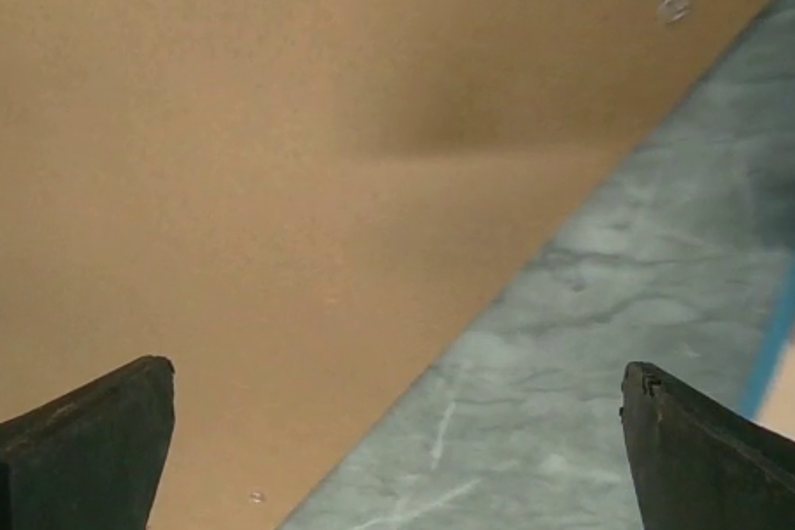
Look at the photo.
the brown backing board at x=113, y=109 axial distance ahead of gripper: 3.4 inches.
lateral correction for the brown backing board at x=113, y=109: Left.
